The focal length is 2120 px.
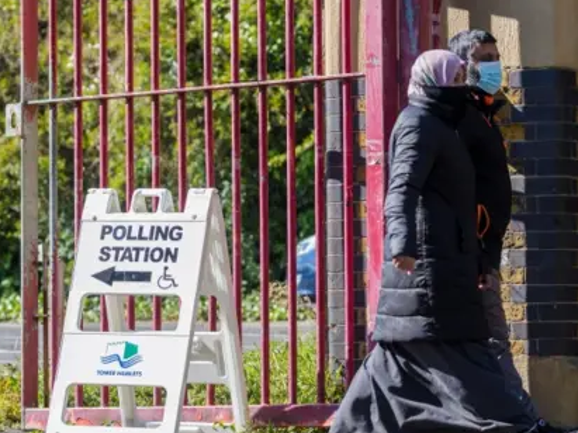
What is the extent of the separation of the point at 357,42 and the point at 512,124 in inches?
37.6

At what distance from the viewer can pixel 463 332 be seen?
9.01 meters

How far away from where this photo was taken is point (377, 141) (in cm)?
1069

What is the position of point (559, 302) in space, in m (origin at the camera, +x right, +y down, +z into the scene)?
(1.37, 0.44, 10.78)

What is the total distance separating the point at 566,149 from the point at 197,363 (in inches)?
85.6

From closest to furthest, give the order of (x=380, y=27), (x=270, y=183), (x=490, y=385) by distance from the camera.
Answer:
1. (x=490, y=385)
2. (x=380, y=27)
3. (x=270, y=183)

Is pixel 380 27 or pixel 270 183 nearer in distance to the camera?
pixel 380 27

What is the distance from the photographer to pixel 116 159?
27.6 m

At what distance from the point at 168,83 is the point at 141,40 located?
4.02 feet

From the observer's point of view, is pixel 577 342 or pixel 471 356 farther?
pixel 577 342

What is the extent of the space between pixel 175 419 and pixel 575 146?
8.10ft

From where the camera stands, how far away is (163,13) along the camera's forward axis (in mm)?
26658

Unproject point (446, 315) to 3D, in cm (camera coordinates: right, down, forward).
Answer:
(67, 42, 901)

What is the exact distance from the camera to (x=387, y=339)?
913 cm

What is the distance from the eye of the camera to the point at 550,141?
10.7 m

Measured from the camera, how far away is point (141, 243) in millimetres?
10918

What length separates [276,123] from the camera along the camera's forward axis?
2635cm

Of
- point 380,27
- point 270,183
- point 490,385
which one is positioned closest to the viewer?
point 490,385

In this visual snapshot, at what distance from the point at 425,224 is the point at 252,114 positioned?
1712 centimetres

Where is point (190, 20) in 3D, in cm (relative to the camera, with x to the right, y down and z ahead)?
(-124, -247, 2669)

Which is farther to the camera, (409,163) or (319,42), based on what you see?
(319,42)

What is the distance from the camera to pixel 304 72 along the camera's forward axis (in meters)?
26.7

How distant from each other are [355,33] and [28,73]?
2015 millimetres
